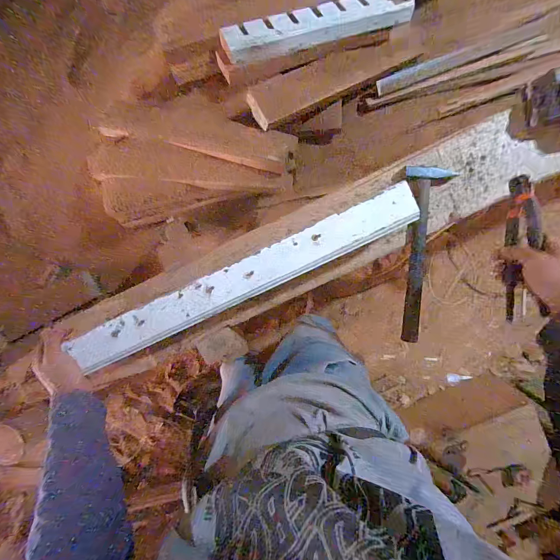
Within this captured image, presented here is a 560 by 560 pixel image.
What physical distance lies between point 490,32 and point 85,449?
177.5cm

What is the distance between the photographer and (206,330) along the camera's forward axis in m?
0.574

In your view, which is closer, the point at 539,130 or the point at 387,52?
the point at 539,130

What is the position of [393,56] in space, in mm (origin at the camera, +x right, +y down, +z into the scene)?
(359, -712, 1014)

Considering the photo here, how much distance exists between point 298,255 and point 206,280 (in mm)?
139

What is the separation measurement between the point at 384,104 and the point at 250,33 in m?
0.493

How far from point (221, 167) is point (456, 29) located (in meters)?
1.046

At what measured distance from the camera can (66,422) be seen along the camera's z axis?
0.443 metres

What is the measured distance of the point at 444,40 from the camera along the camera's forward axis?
1.195 m

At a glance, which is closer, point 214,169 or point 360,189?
point 360,189

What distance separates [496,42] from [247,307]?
1.412 m

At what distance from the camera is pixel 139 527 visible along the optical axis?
45.0 cm

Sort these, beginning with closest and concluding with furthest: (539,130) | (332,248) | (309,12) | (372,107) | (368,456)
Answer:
1. (368,456)
2. (332,248)
3. (539,130)
4. (309,12)
5. (372,107)

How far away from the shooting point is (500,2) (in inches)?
46.83

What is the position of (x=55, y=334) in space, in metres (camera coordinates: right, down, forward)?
(-0.345, 0.083, 0.471)

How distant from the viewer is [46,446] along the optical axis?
0.406 m

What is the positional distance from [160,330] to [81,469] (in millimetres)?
225

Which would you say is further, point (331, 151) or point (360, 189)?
point (331, 151)

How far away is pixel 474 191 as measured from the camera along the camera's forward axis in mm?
561

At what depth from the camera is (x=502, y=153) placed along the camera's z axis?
555 mm

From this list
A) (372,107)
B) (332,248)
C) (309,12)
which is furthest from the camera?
(372,107)

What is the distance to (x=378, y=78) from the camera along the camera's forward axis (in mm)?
1034

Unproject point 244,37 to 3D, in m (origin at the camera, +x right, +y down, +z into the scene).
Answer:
(-0.102, -0.678, 0.882)
